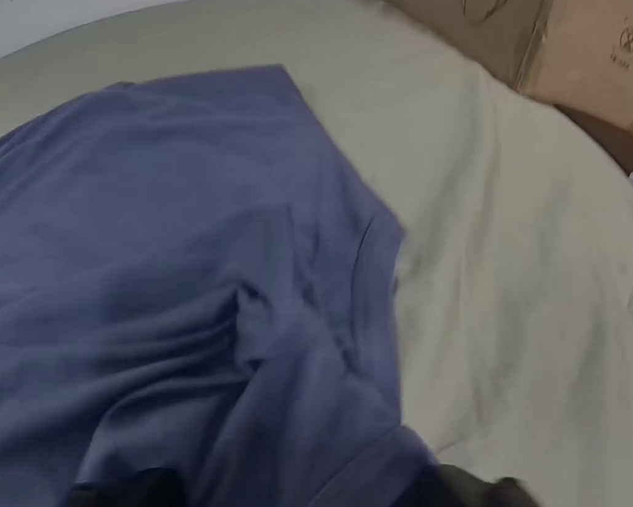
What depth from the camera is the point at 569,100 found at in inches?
14.97

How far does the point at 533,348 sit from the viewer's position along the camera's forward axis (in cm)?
14.0

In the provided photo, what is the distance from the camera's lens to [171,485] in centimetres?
7.2

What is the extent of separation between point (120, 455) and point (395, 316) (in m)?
0.116

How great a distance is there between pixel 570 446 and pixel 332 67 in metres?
0.356

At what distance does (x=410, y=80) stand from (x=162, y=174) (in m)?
0.262

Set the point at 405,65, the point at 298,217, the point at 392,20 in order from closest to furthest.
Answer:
1. the point at 298,217
2. the point at 405,65
3. the point at 392,20

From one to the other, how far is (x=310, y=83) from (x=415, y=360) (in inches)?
10.16

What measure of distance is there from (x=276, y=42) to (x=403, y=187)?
29.9 centimetres

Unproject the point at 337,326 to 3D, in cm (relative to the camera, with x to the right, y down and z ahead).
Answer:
(0.8, 2.8, 13.7)

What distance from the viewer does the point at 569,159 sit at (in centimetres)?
27.0

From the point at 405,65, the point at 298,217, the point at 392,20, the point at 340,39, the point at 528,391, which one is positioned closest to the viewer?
the point at 528,391

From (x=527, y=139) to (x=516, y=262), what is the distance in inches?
6.78

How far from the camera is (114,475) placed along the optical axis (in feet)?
0.253

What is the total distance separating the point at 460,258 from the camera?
0.170m

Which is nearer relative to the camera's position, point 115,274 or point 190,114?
point 115,274

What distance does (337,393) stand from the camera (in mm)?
97

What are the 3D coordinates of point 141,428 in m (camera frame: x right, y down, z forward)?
(-0.052, 0.050, 0.087)

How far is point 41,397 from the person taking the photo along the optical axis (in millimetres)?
87

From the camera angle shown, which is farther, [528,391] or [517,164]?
[517,164]

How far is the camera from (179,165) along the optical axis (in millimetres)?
191

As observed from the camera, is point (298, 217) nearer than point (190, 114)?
Yes

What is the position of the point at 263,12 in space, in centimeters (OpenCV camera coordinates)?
(-8.1, -41.3, 51.3)
